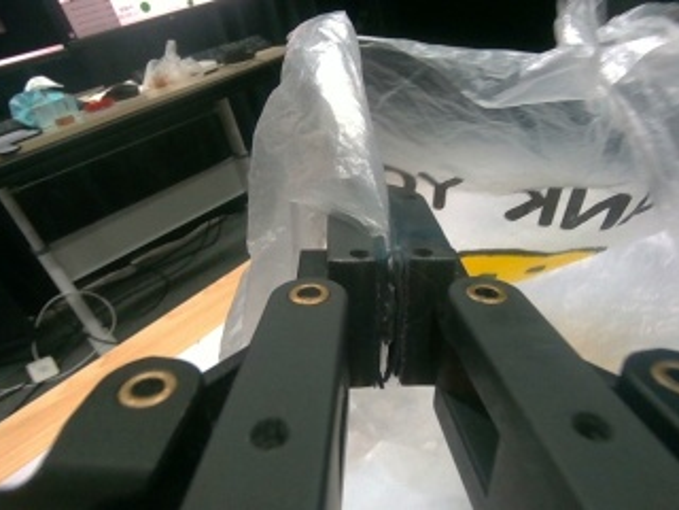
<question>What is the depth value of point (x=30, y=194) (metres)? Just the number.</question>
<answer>1.37</answer>
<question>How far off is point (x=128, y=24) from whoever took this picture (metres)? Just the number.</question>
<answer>1.38</answer>
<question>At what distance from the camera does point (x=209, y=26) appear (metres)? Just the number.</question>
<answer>1.66</answer>
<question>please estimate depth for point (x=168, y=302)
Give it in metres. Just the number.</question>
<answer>1.71</answer>
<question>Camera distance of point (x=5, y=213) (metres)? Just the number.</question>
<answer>1.33</answer>
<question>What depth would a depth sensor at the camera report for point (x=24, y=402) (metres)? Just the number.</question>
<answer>1.40</answer>
